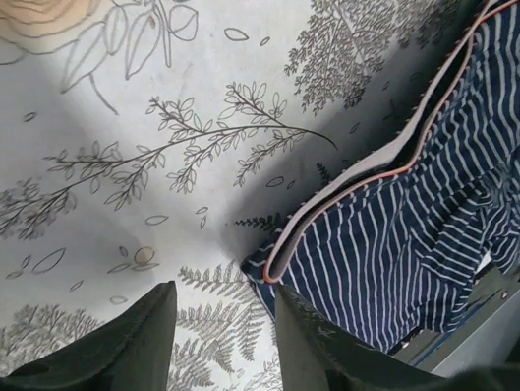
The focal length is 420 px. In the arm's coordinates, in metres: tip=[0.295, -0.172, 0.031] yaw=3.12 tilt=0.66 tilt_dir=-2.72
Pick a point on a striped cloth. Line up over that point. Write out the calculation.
Striped cloth: pixel (391, 250)
Going straight down, the gripper lands at: (192, 263)
Gap right in the image ≈ 0.129 m
Gap up in the image ≈ -0.045 m (as if seen from straight overhead; perspective puts the point's pixel above the landing spot)
Image right, in the arm's axes = (cos(yaw), sin(yaw)) = (cos(3.12), sin(3.12)) = (-1.000, 0.022)
Image up, in the arm's axes = (-sin(yaw), cos(yaw)) = (-0.022, -1.000)
Move = gap right · image right + gap up · image up = 0.129 · (-1.000, 0.022) + (-0.045) · (-0.022, -1.000) = (-0.128, 0.048) m
New position = tip + move = (0.295, -0.172) + (-0.128, 0.048) = (0.167, -0.124) m
Distance to move = √((-0.128)² + 0.048²) = 0.137 m
Lined up to begin with (within 0.02 m)? 0.137 ≥ 0.02, so no
